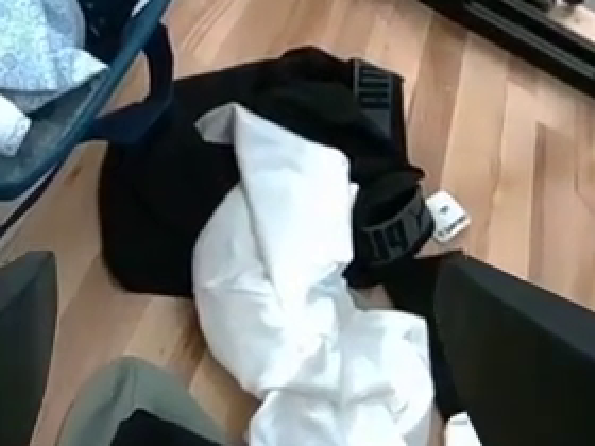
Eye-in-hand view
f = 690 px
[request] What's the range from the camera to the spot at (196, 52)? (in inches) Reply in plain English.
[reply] The spot at (196, 52) lies at roughly 22 in from the camera.
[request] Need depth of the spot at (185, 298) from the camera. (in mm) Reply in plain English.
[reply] The depth of the spot at (185, 298) is 446 mm.
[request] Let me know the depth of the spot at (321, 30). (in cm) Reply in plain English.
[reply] Seen from the camera, the spot at (321, 30) lies at a depth of 67 cm.
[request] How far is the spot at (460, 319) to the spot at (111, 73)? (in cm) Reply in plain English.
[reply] Measured in 3D, the distance from the spot at (460, 319) to the spot at (111, 73) is 29 cm.
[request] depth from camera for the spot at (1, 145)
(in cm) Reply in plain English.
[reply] The estimated depth of the spot at (1, 145) from the camera is 29 cm.
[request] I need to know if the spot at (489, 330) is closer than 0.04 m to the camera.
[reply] No.
